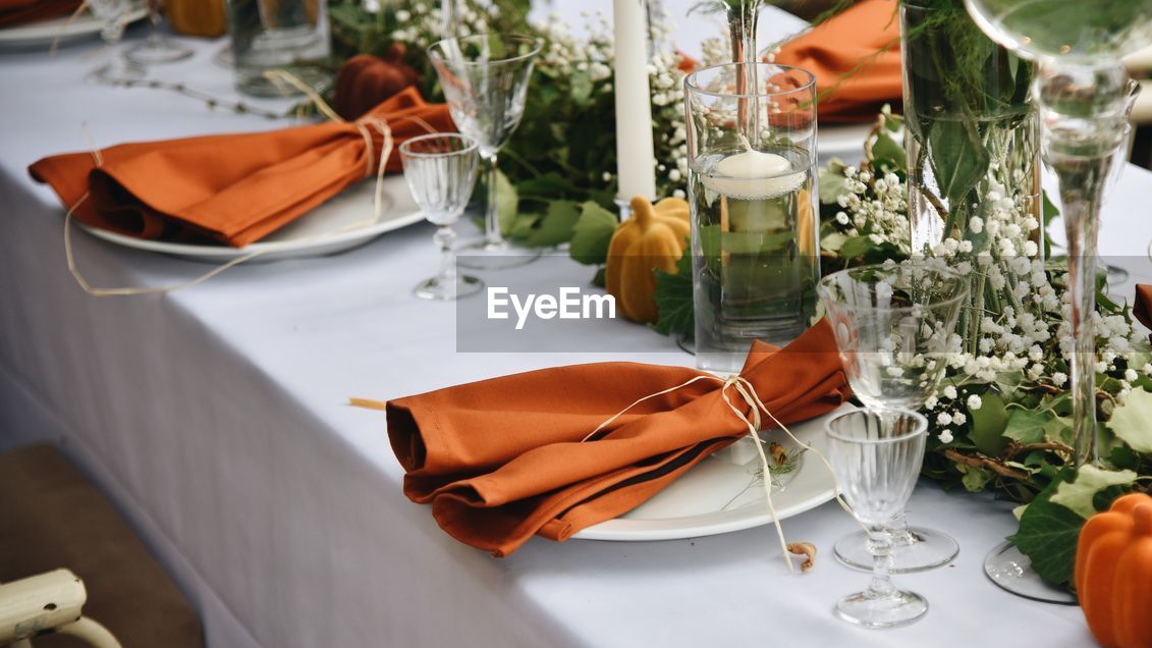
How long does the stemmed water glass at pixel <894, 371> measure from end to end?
It comes to about 0.6 feet.
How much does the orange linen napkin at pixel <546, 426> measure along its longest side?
About 0.9 feet, I think.
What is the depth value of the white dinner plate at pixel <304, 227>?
Roughly 5.4 feet from the viewpoint.
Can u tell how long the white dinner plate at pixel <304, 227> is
It's 0.8 feet long.
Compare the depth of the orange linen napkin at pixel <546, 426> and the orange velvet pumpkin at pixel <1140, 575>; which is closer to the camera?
The orange velvet pumpkin is nearer.
